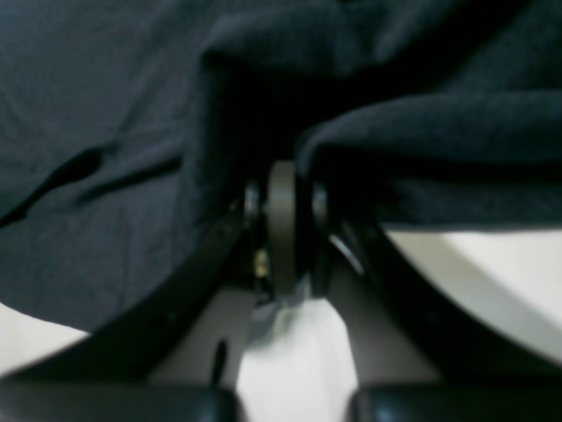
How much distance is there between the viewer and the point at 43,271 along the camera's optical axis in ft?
0.75

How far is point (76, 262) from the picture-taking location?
206mm

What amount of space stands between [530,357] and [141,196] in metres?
0.17

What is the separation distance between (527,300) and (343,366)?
68mm

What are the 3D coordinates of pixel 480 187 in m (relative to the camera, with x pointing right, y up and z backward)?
(0.058, 0.007, -0.090)

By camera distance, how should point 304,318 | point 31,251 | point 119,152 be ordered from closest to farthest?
point 304,318 < point 119,152 < point 31,251

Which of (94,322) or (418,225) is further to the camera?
(94,322)

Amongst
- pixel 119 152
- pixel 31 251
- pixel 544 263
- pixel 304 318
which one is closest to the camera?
pixel 544 263

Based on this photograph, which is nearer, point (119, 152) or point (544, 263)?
point (544, 263)

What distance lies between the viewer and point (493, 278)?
0.09 m

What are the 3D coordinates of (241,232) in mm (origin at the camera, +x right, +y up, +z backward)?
(-10, -6, -86)

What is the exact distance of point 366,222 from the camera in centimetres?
8.4

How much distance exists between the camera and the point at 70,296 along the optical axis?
8.47 inches

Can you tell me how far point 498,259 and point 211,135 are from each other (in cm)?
10.0

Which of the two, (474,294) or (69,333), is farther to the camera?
(69,333)

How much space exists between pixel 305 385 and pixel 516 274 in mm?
91

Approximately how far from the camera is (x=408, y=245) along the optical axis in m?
0.10

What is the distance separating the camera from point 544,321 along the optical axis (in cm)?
8.7

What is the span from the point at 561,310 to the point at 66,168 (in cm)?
24.2

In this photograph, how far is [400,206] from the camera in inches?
3.94

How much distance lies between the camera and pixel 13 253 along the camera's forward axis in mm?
252

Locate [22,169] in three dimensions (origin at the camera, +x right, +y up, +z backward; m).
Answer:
(-0.179, 0.029, -0.232)

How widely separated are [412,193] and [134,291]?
15.2 cm
